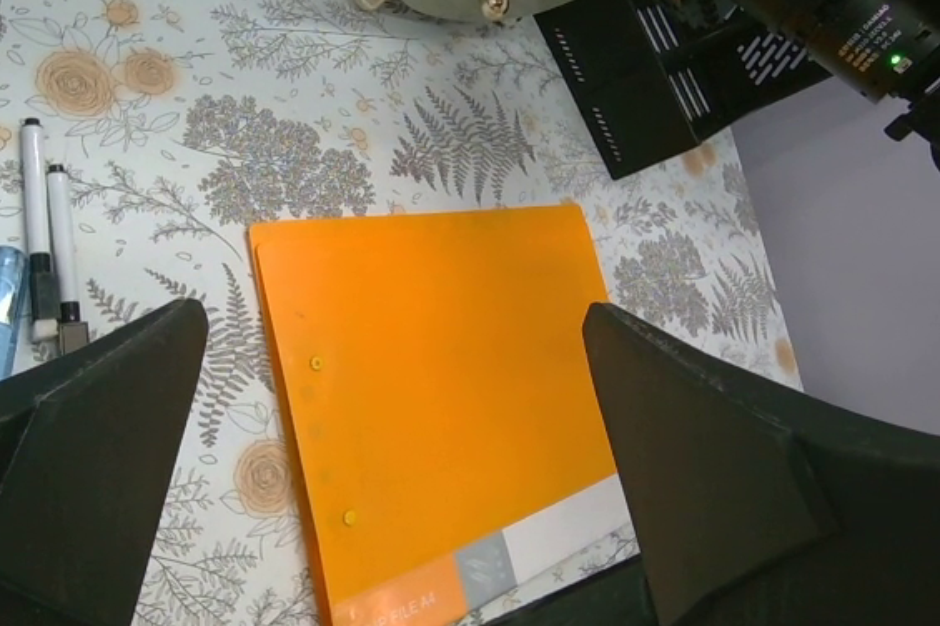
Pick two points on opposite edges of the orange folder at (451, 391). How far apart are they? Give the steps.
Real span ≈ 21.2 cm
Endpoints: (418, 216), (479, 538)
Apparent span = √((479 - 418)² + (538 - 216)²) = 328 px
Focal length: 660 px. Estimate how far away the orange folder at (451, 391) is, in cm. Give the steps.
Depth = focal length × real span / apparent span = 660 × 21.2 / 328 = 42.7 cm
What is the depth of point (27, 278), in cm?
30.8
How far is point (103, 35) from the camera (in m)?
0.367
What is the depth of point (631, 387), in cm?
12.1
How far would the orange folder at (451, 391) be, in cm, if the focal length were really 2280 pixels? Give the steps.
Depth = focal length × real span / apparent span = 2280 × 21.2 / 328 = 147.4 cm
